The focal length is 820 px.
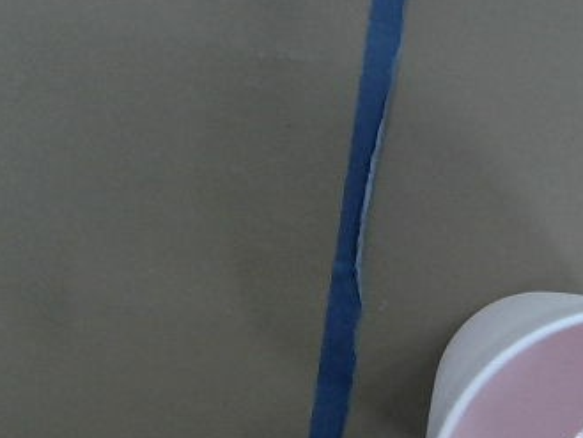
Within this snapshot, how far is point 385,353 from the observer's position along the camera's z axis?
0.229 metres

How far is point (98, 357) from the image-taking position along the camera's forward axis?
23.7cm

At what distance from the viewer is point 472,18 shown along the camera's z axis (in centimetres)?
22.2

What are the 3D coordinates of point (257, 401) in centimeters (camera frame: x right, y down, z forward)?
(-0.9, 5.0, 23.4)

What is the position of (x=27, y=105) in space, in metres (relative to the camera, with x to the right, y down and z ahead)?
(-0.072, -0.031, 0.234)

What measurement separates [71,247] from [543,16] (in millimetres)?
145

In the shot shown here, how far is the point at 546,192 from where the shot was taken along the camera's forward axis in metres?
0.223

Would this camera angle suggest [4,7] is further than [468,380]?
Yes

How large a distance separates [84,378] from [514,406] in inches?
4.64

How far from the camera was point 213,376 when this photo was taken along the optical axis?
23.4cm

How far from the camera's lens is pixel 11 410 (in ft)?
0.785

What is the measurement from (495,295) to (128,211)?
104 millimetres

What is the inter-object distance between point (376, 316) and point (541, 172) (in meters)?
0.061

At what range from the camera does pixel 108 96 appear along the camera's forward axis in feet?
0.761

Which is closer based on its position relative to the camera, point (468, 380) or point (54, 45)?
point (468, 380)

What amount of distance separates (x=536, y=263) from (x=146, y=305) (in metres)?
0.108

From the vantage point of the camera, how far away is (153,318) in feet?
0.770

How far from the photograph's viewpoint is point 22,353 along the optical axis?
23.8 cm

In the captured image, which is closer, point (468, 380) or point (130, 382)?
point (468, 380)

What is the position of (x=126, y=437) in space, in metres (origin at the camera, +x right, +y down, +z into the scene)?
(-0.044, 0.059, 0.237)
